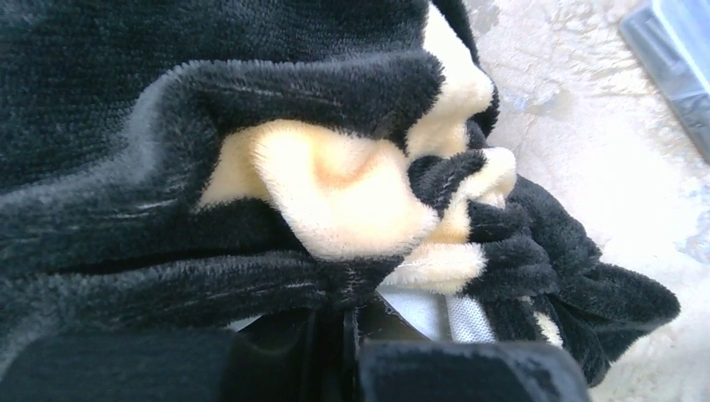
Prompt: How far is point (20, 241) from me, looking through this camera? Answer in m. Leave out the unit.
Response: 0.067

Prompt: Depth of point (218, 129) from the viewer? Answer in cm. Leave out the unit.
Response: 7.3

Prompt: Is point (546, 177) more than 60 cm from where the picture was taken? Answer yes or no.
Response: No.

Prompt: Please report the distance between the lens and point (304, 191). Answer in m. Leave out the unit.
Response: 0.080

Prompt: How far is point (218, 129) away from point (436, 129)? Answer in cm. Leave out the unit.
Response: 6.0

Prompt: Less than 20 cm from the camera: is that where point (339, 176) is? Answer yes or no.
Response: Yes.

